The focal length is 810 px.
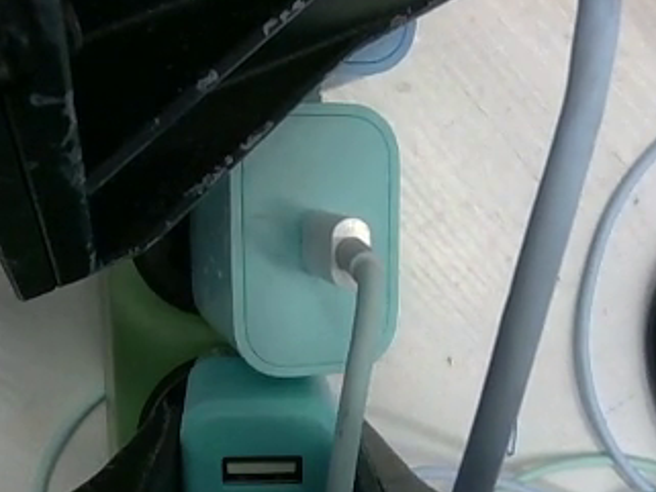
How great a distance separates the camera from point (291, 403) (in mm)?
121

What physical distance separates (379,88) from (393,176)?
3.10 inches

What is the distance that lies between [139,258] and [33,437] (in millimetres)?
64

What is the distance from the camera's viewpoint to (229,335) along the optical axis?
12.9cm

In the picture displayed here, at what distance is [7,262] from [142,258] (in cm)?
7.9

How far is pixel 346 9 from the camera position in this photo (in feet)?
0.356

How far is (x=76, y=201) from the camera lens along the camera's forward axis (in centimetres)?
7.6

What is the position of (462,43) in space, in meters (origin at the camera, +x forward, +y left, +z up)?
(0.209, -0.033, 0.050)

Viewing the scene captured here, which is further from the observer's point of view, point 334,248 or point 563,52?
point 563,52

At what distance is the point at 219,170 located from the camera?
10.6 centimetres

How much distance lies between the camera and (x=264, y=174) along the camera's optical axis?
125mm

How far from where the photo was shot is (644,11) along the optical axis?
8.70 inches

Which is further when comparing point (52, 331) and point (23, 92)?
point (52, 331)

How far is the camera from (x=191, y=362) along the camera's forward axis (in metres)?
0.162

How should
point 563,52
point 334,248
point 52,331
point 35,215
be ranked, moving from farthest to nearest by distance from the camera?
point 563,52, point 52,331, point 334,248, point 35,215

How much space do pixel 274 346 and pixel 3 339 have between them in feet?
0.303

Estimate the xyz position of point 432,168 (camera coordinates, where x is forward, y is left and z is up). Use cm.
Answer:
(21.0, -2.6, 1.9)

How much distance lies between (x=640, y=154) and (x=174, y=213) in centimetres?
16.1

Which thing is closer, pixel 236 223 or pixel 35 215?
pixel 35 215

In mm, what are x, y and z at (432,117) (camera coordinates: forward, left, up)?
(209, -26, 32)

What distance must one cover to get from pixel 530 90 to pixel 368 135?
0.099m

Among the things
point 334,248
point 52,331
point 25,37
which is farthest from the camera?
point 52,331

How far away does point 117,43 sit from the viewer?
3.19 inches
